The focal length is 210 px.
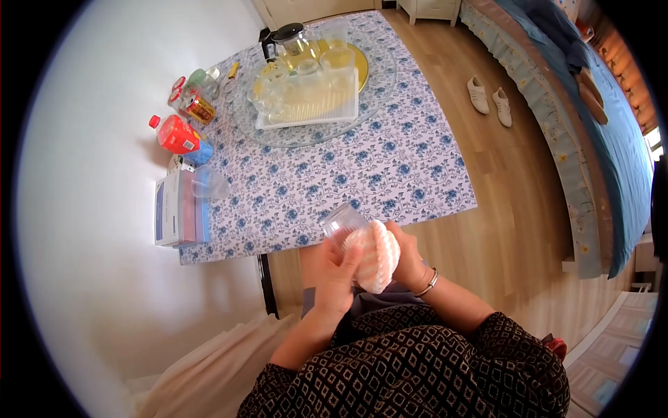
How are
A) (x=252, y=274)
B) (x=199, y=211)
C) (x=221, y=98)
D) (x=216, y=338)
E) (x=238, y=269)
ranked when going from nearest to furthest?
1. (x=216, y=338)
2. (x=199, y=211)
3. (x=221, y=98)
4. (x=238, y=269)
5. (x=252, y=274)

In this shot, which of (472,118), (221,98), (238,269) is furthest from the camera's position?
(472,118)

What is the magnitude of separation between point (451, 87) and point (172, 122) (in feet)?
5.066

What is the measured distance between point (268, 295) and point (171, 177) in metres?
0.760

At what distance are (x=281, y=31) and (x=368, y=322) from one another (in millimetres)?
686

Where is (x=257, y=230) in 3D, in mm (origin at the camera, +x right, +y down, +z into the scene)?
(-200, 47, 464)

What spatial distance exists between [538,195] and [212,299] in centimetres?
176.0

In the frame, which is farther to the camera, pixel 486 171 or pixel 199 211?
pixel 486 171

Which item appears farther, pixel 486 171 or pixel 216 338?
pixel 486 171

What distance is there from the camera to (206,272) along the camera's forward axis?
2.058ft

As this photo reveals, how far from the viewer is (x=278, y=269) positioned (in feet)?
3.316

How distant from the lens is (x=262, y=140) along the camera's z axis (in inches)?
19.62

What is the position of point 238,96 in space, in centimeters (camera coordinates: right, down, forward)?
(-33.3, -35.8, 54.6)

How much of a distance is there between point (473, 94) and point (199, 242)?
5.220 ft

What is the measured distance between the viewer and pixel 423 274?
299 millimetres

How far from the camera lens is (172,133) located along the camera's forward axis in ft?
1.192

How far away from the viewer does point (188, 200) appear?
46.6 centimetres

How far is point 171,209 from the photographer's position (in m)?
0.415

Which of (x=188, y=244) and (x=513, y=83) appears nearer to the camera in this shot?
(x=188, y=244)

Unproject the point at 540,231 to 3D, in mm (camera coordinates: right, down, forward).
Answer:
(1209, 131, 882)

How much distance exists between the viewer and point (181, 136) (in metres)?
0.387

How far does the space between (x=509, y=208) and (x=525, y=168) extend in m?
0.327

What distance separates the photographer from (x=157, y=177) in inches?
19.07
